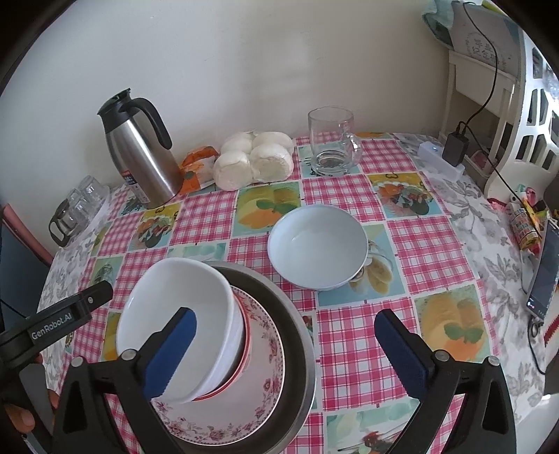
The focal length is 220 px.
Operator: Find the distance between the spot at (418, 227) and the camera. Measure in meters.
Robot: Approx. 0.289 m
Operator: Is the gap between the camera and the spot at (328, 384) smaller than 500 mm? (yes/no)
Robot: Yes
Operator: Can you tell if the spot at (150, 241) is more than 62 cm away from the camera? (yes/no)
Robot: No
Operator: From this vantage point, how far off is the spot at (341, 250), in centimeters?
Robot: Approx. 25.6 cm
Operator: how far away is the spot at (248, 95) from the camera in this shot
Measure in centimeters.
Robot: Approx. 42.8 cm
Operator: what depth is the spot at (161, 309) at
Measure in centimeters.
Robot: Approx. 16.7 cm
